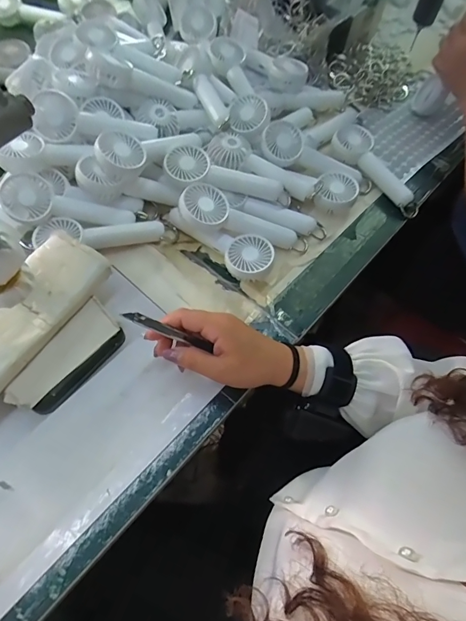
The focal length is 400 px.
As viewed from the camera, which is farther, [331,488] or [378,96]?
[378,96]

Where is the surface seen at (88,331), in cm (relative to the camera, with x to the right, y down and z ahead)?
(-14.9, 2.1, 40.8)

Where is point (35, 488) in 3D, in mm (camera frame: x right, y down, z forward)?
(-182, 165, 366)

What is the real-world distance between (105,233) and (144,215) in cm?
5.5

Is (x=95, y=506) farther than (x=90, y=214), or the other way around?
(x=90, y=214)

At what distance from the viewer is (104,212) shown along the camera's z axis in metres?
0.49

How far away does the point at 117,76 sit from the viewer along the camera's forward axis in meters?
0.50

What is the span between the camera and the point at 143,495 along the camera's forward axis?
369mm

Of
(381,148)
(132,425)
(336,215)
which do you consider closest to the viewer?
(132,425)

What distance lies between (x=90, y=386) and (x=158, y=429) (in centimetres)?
8.6

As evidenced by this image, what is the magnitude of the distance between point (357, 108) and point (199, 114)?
28.2cm

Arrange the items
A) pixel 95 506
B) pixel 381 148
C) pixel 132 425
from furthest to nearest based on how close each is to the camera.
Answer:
pixel 381 148
pixel 132 425
pixel 95 506

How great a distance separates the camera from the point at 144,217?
50.2 centimetres

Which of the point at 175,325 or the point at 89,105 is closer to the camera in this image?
the point at 175,325

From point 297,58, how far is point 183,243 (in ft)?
1.19

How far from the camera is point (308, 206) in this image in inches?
20.95

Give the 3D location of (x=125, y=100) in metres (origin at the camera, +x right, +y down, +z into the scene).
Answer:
(-0.150, -0.292, 0.551)

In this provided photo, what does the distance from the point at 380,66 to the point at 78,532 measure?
2.675ft

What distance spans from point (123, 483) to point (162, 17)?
28.70 inches

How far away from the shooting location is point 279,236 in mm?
492

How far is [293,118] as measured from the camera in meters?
0.61

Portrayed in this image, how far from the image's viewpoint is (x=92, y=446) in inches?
15.33

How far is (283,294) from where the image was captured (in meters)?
0.48
